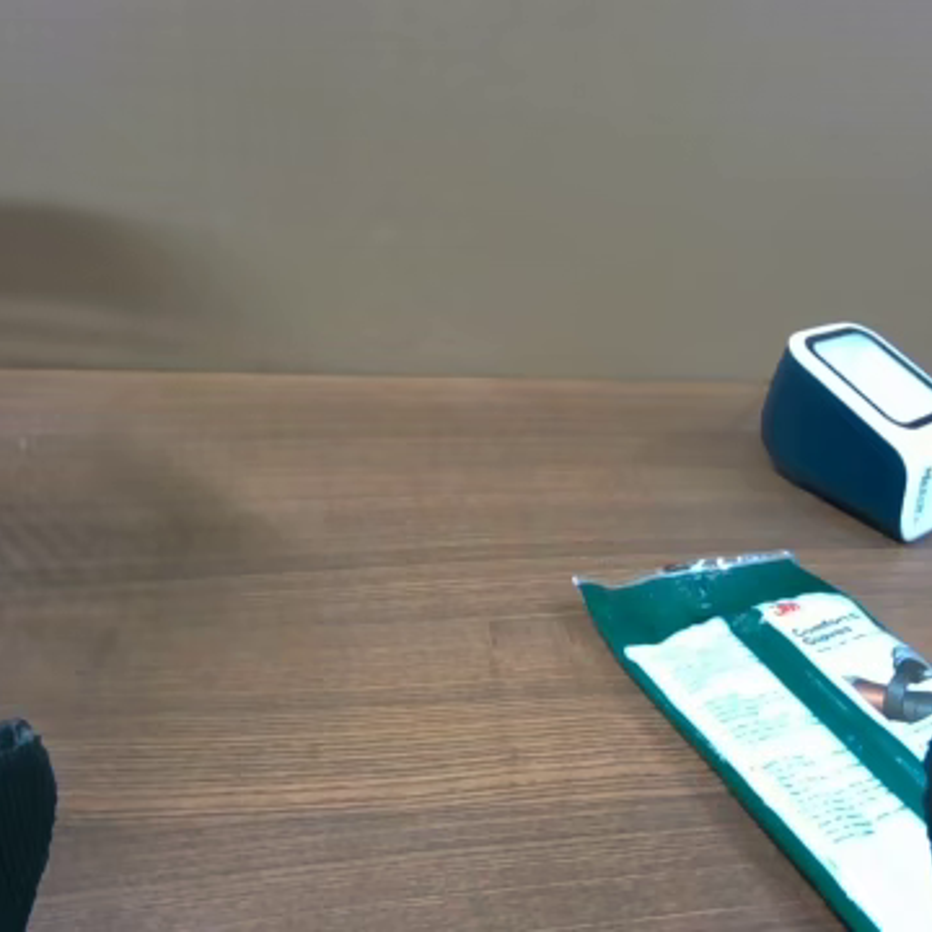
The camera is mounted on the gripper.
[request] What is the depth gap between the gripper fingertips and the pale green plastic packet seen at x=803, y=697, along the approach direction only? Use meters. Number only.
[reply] 0.198
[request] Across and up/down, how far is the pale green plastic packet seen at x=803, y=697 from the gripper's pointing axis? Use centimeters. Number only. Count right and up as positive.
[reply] (12.9, -16.5)
